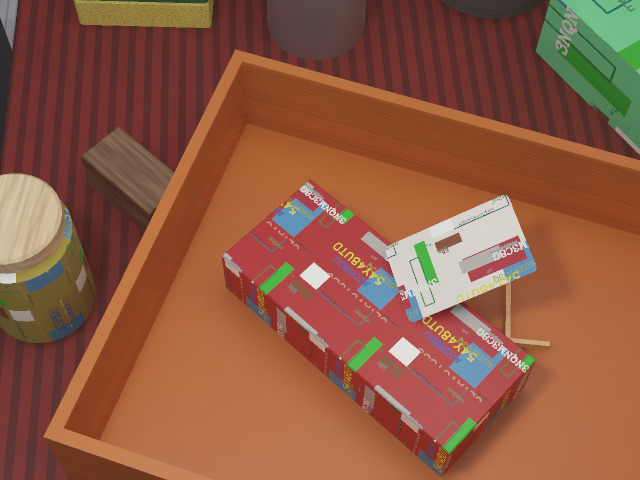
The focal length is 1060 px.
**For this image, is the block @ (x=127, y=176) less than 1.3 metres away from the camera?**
yep

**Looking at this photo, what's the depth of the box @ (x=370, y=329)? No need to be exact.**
approx. 0.66 metres

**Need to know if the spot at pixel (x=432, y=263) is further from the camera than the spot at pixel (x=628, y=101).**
nope

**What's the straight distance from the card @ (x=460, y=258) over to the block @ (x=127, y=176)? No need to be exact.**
approx. 0.24 metres

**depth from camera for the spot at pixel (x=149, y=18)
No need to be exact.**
approx. 0.84 metres

